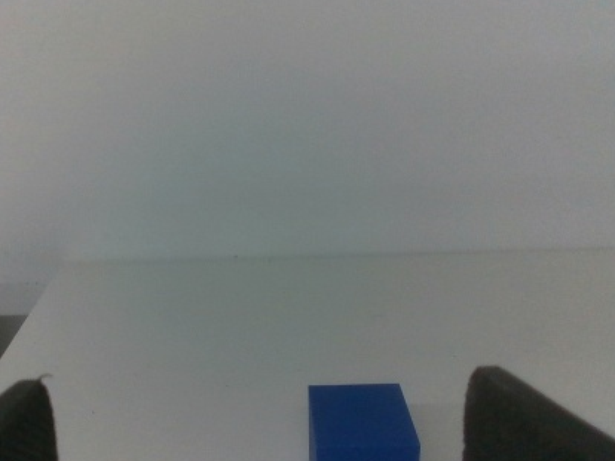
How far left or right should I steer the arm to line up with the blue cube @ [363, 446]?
Maybe 6 centimeters right.
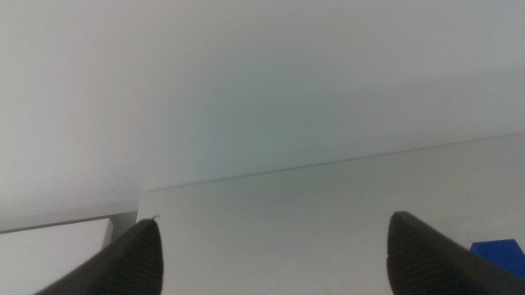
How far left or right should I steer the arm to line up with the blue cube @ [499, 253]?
Maybe 27 centimeters right.
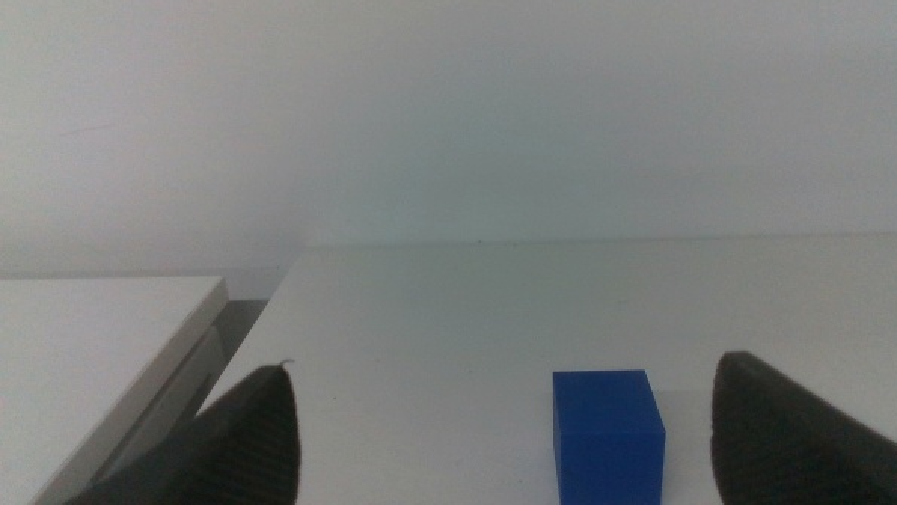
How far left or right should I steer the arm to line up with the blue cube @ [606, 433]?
Maybe 5 centimeters right.
